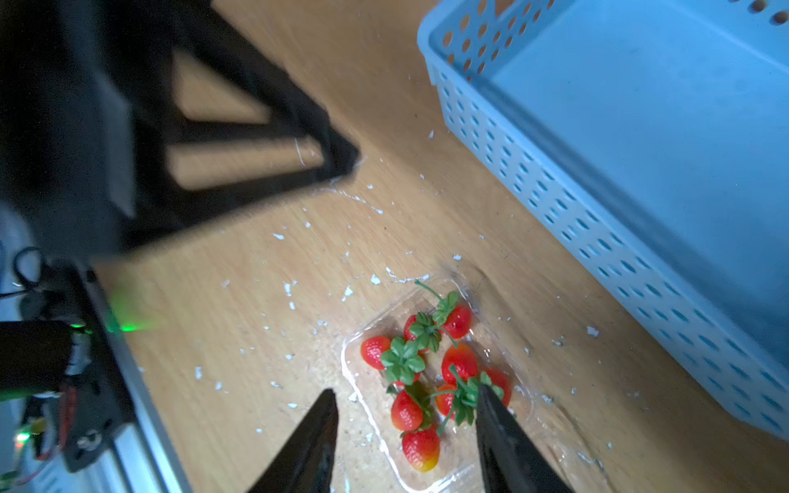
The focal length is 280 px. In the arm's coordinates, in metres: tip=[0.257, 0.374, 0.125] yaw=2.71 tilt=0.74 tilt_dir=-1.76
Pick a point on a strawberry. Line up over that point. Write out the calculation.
Strawberry: pixel (376, 344)
Going straight down, the gripper lands at: (430, 358)
Error right in the picture: about -0.039 m
Error up in the picture: about 0.010 m
Picture right, in the arm's axes = (cos(yaw), sin(yaw)) = (cos(2.71), sin(2.71)) = (-0.908, 0.418)
Picture up, in the arm's axes = (-sin(yaw), cos(yaw)) = (-0.418, -0.908)
Move = error right * picture right + error up * picture up = -0.039 * (-0.908, 0.418) + 0.010 * (-0.418, -0.908) = (0.031, -0.025) m
New position = tip + move = (0.257, 0.374) + (0.031, -0.025) = (0.288, 0.349) m
Length of the move = sqrt(0.031^2 + (-0.025)^2) = 0.040 m
Lined up already (within 0.02 m)? 0.040 >= 0.02, so no
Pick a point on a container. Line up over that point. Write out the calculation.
Container: pixel (617, 107)
Going straight down, the gripper lands at: (430, 358)
Error right in the picture: about 0.149 m
Error up in the picture: about 0.178 m
Picture right, in the arm's axes = (cos(yaw), sin(yaw)) = (cos(2.71), sin(2.71)) = (-0.908, 0.418)
Picture up, in the arm's axes = (-sin(yaw), cos(yaw)) = (-0.418, -0.908)
Move = error right * picture right + error up * picture up = 0.149 * (-0.908, 0.418) + 0.178 * (-0.418, -0.908) = (-0.210, -0.099) m
New position = tip + move = (0.257, 0.374) + (-0.210, -0.099) = (0.047, 0.275) m
Length of the move = sqrt((-0.210)^2 + (-0.099)^2) = 0.232 m
Lined up already (within 0.02 m)? 0.232 >= 0.02, so no
